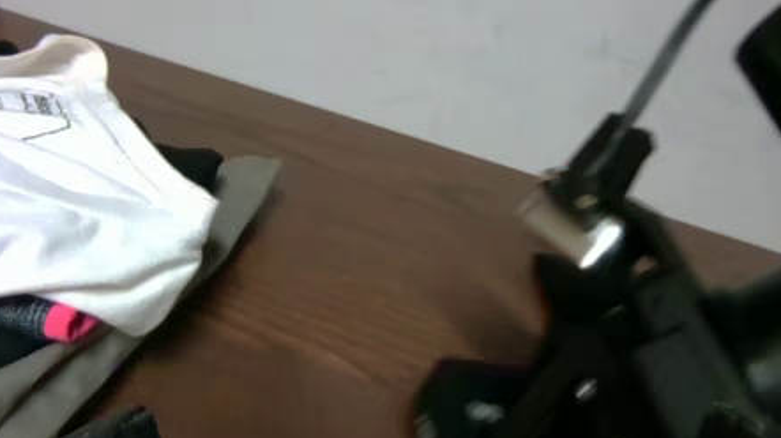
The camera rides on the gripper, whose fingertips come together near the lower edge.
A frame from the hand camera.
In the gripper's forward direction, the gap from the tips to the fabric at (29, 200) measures 0.14 meters.
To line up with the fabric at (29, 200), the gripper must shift left.
